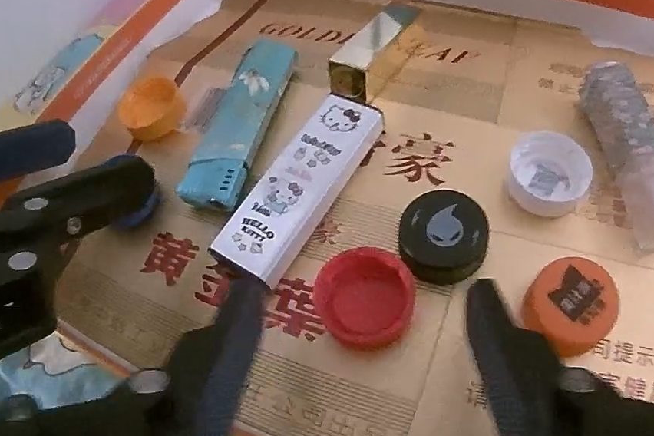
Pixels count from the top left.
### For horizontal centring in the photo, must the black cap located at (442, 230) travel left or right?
left

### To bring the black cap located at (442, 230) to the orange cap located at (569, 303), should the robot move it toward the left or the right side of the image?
right

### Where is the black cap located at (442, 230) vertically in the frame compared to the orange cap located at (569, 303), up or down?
up

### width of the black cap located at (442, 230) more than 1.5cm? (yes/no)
Yes.

